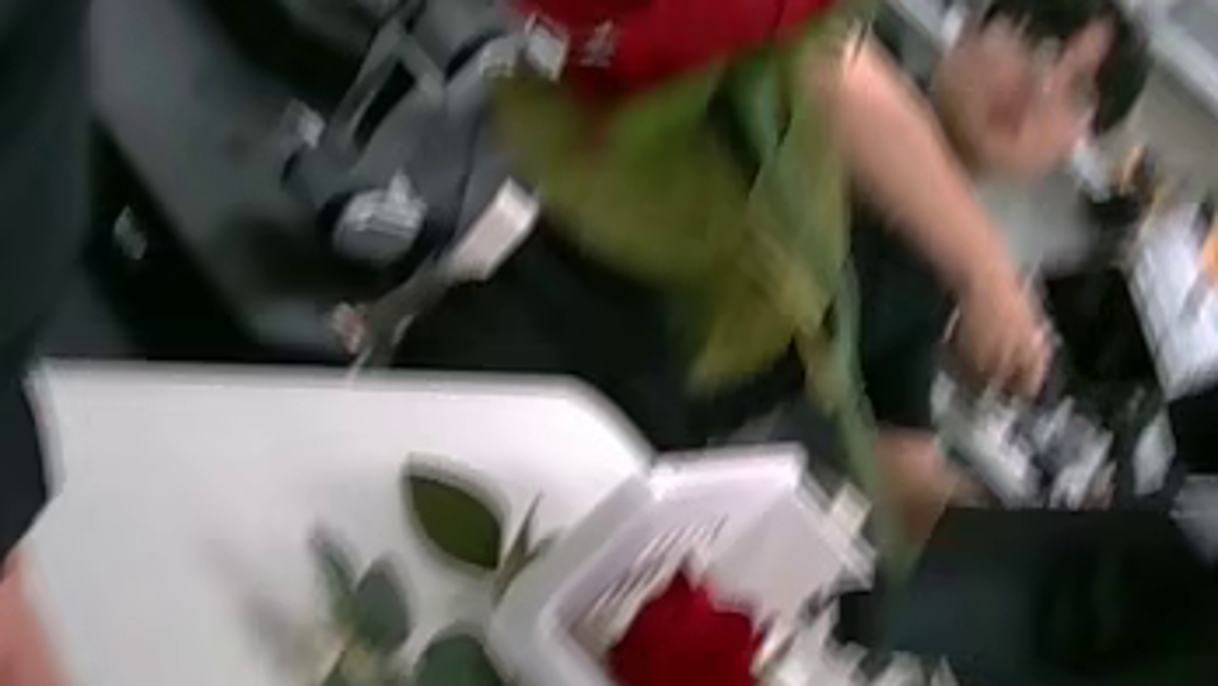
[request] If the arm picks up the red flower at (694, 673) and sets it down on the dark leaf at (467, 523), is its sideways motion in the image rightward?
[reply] no
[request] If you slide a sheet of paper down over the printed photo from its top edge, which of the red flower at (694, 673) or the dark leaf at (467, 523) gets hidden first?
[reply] the dark leaf
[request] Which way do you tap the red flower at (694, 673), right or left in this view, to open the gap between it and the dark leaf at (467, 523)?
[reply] right
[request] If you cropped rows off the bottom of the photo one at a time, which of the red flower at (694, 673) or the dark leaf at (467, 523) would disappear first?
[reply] the red flower
